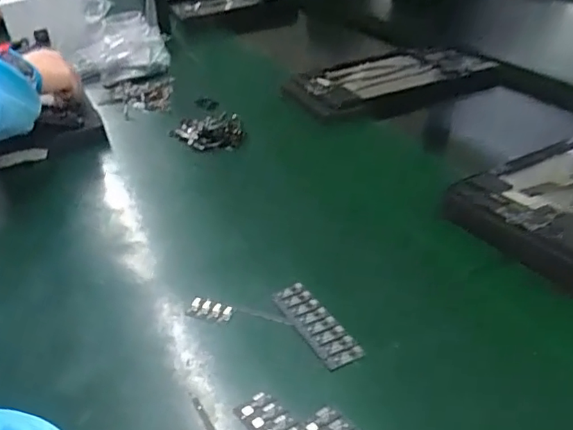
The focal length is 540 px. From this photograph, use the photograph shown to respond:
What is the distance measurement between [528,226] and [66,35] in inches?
38.50

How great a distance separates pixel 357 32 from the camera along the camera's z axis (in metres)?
1.052

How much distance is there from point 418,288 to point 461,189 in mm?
97

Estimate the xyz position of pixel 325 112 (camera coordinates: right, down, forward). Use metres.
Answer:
(0.043, -0.124, 0.739)

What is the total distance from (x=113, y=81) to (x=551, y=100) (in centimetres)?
64.3

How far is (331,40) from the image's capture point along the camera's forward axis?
1119 millimetres

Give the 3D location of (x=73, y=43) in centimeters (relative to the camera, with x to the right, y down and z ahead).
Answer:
(-43.6, -33.7, 111.4)

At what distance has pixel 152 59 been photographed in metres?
0.945

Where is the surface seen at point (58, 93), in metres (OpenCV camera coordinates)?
(-0.305, -0.156, 0.718)

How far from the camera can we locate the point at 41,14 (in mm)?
1105

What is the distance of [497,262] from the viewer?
1.553 ft

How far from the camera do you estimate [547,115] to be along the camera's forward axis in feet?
2.381

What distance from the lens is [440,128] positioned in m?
0.704

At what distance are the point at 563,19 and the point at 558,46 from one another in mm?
79

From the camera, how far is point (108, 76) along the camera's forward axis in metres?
0.924

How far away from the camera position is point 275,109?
0.750 metres
